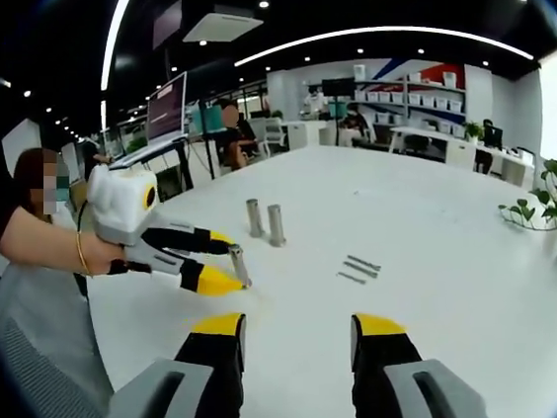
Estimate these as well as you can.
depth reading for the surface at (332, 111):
3857 mm
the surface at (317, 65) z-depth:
5019 mm
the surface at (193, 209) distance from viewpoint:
503 mm
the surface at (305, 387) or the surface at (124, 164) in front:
The surface at (305, 387)
